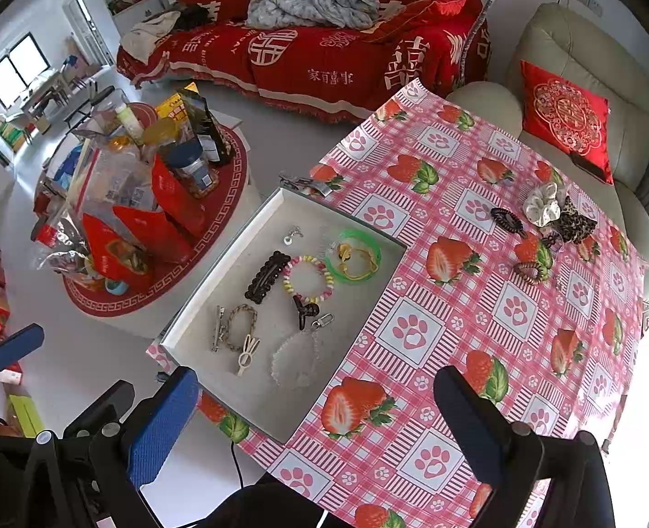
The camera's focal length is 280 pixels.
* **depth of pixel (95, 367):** 0.88 m
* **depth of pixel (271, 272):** 0.37 m
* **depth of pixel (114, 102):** 0.67 m
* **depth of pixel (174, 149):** 0.62 m
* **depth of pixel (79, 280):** 0.54 m
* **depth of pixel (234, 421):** 0.30 m
